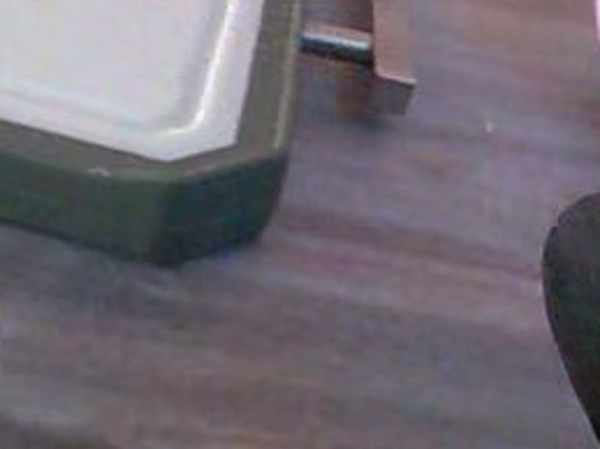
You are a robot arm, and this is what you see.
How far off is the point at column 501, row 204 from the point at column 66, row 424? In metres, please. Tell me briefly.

Just about 0.118 m.

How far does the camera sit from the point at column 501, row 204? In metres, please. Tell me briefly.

The depth is 0.223 m.

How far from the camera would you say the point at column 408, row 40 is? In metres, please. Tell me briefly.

Estimated at 0.263 m.

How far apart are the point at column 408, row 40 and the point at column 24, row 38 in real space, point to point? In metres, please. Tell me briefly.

About 0.113 m, straight-line.

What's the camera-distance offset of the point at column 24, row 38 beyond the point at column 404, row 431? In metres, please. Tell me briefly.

Close to 0.033 m.

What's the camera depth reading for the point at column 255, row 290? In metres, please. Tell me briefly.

It's about 0.176 m away.

